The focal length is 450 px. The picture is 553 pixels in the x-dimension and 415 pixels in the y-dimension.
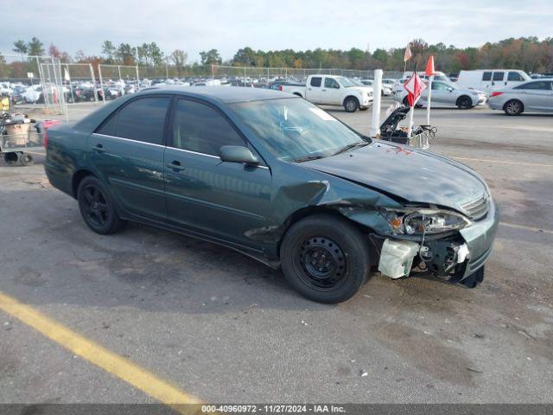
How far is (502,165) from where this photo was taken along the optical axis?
351 inches

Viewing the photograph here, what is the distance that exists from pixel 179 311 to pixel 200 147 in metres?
1.48

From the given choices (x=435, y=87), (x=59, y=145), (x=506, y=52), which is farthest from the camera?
(x=506, y=52)

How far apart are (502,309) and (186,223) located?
281 centimetres

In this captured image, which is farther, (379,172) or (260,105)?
(260,105)

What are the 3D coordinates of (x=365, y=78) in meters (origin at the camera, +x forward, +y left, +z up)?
(48.47, -9.61, 13.89)

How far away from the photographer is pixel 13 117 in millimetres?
9555

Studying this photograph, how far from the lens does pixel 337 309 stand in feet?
11.6

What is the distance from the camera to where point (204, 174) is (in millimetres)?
3982

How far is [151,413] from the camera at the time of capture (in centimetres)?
250

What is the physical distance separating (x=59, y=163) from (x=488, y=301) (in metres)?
4.81

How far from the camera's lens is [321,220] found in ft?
11.4

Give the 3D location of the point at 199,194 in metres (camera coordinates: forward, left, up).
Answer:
(4.05, 0.69, 0.12)

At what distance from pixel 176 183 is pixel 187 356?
1739mm

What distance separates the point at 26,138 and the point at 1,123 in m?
0.54

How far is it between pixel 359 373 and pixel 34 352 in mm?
2163

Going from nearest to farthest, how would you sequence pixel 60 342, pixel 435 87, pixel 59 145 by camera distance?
pixel 60 342
pixel 59 145
pixel 435 87

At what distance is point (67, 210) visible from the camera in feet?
20.3

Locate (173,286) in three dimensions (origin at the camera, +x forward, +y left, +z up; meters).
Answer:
(3.96, 0.91, -0.69)

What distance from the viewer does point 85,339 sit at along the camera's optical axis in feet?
10.5

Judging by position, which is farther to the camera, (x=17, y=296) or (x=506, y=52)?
(x=506, y=52)

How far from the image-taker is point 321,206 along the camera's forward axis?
3436mm

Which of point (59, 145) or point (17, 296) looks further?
point (59, 145)
